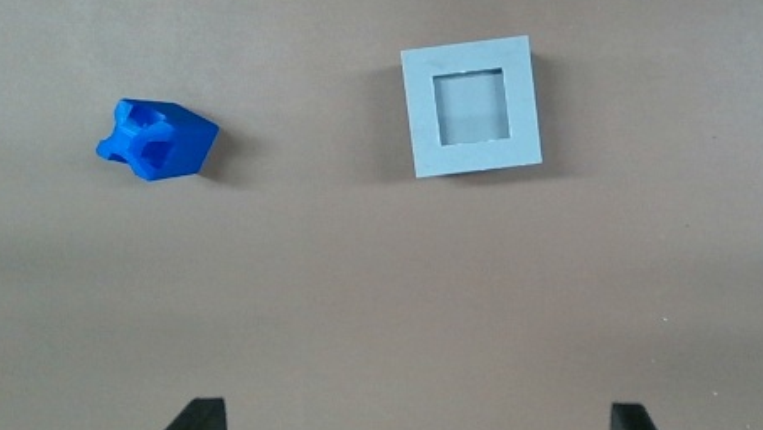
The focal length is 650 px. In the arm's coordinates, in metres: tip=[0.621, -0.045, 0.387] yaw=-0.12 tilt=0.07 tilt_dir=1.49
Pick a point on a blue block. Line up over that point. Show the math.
Blue block: pixel (472, 110)
Spot straight below the gripper: (463, 213)
Error right in the image ≈ 0.009 m
Error up in the image ≈ 0.083 m
Image right, in the arm's axes = (cos(yaw), sin(yaw)) = (cos(-0.12), sin(-0.12)) = (0.993, -0.120)
Image up, in the arm's axes = (-sin(yaw), cos(yaw)) = (0.120, 0.993)
Move = error right × image right + error up × image up = 0.009 × (0.993, -0.120) + 0.083 × (0.120, 0.993) = (0.019, 0.081) m
Target = tip + move = (0.621, -0.045) + (0.019, 0.081) = (0.640, 0.036) m
Length of the move = √(0.019² + 0.081²) = 0.083 m
Lined up before the move (within 0.02 m)? 0.083 ≥ 0.02, so no
